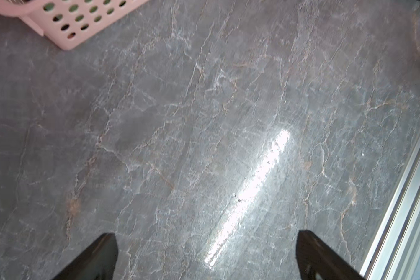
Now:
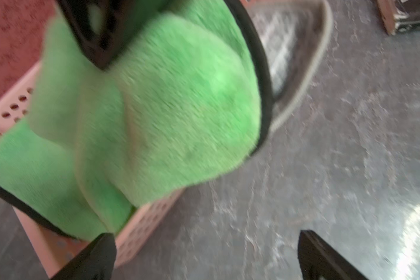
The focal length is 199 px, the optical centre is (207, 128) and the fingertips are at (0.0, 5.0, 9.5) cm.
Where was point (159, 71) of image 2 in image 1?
out of view
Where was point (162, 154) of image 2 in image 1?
out of view
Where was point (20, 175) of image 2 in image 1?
out of view
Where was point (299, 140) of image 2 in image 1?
[258, 5]
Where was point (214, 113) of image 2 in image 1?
out of view
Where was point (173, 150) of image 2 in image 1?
out of view
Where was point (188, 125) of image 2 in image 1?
out of view
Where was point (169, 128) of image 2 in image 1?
out of view
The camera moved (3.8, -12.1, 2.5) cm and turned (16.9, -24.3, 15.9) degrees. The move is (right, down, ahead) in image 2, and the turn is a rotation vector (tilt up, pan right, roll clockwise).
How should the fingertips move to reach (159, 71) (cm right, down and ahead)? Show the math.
Match in image 1: out of view, so can't triangulate
Depth by eye ≈ 9.8 cm
Right of the camera ≈ -2.3 cm
Down from the camera ≈ -2.6 cm
From the fingertips = (right, down, depth) - fingertips = (-2.3, -2.6, 9.8) - (0.0, 5.0, 9.5) = (-2.3, -7.6, 0.3) cm
Would closing now pinch that exact spot? no
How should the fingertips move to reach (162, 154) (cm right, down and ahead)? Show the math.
Match in image 1: out of view, so can't triangulate
Depth by eye ≈ 10.7 cm
Right of the camera = (x - centre x) * depth / focal length = (162 - 207) * 10.7 / 199 = -2.4 cm
Down from the camera = (y - centre y) * depth / focal length = (154 - 128) * 10.7 / 199 = 1.4 cm
From the fingertips = (right, down, depth) - fingertips = (-2.4, 1.4, 10.7) - (0.0, 5.0, 9.5) = (-2.4, -3.6, 1.2) cm
Would closing now pinch that exact spot? no
